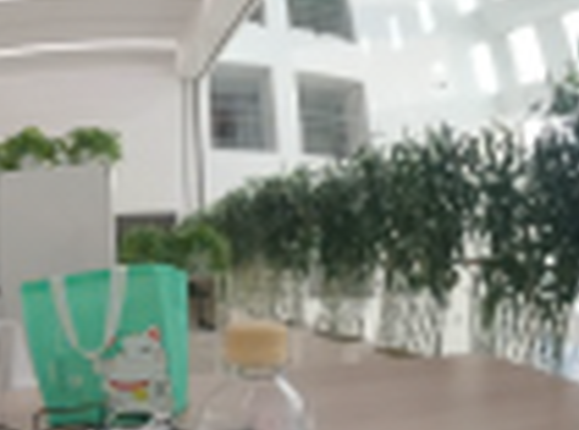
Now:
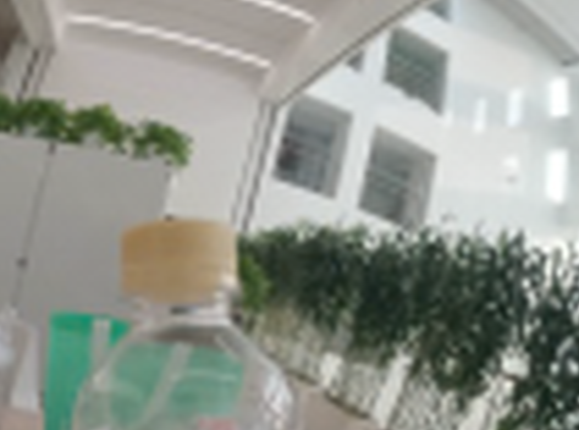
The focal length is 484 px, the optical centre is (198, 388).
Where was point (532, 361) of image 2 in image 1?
[493, 239]
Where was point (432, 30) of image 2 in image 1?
out of view
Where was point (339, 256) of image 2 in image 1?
[289, 200]
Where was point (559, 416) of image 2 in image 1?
[532, 280]
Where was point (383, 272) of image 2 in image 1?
[332, 202]
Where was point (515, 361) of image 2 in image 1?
[477, 244]
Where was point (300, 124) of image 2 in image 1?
[224, 91]
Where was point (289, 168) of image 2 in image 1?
[227, 135]
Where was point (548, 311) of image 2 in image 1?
[491, 187]
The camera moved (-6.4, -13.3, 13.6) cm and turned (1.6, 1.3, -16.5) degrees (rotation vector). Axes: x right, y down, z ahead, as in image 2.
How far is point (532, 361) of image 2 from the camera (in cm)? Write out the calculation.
Same point in image 1: (493, 239)
Lens distortion: too large to triangulate
Depth by eye ≈ 218.1 cm
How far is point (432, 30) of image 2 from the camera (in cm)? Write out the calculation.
Same point in image 1: out of view, so can't triangulate
Depth by eye ≈ 451.8 cm
